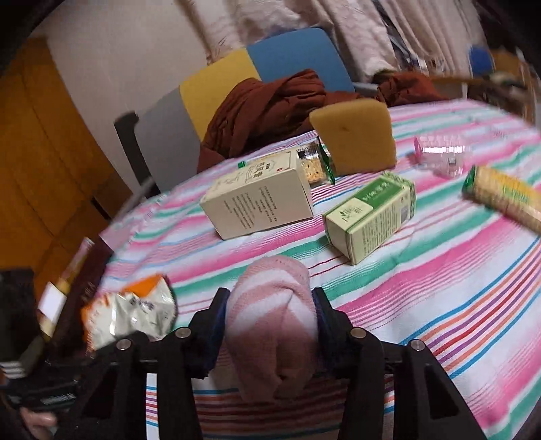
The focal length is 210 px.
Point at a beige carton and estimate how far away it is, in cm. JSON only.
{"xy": [260, 200], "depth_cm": 17.5}
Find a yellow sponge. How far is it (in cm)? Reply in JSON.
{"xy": [355, 135], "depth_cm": 17.4}
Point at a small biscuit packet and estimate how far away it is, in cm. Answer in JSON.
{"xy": [314, 162], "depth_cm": 20.9}
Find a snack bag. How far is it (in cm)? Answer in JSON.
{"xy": [132, 311], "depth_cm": 13.0}
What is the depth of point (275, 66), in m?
0.669
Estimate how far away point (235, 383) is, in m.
0.099
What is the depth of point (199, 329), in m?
0.076
